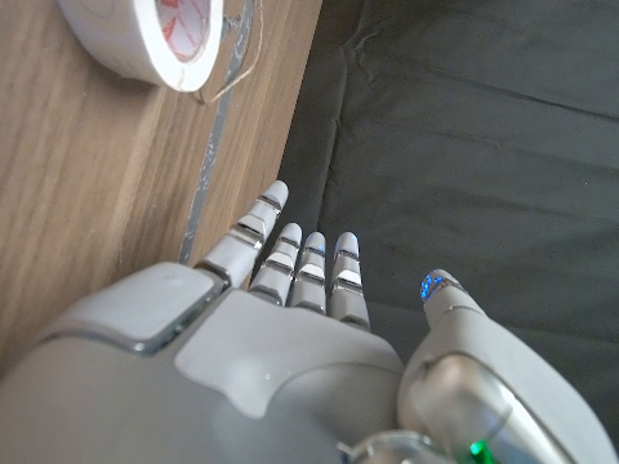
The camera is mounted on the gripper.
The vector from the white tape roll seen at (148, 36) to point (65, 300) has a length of 0.11 meters.
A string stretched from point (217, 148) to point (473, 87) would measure 0.47 meters.
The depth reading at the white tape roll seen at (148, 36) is 0.11 meters.
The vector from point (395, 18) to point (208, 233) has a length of 0.48 meters.
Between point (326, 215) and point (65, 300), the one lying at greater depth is point (326, 215).
